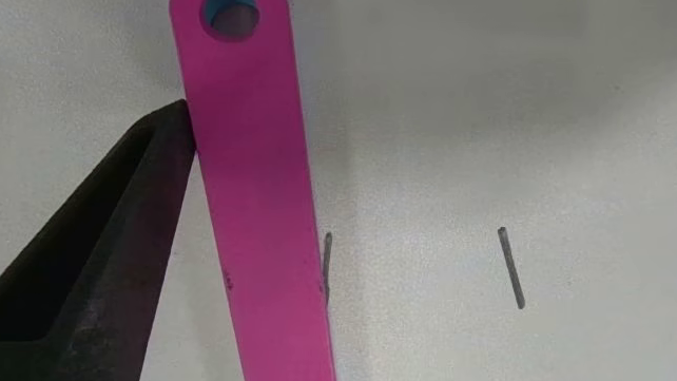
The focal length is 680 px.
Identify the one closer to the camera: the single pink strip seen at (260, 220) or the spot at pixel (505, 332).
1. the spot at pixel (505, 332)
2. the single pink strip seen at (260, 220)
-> 2
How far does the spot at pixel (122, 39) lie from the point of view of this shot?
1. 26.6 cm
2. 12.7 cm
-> 2
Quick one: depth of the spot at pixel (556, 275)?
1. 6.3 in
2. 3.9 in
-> 1
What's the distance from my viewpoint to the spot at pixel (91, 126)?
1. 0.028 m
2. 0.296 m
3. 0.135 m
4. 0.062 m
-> 3
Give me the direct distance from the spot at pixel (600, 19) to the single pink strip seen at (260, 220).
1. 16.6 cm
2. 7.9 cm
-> 2
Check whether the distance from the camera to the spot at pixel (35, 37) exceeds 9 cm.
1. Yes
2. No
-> 1
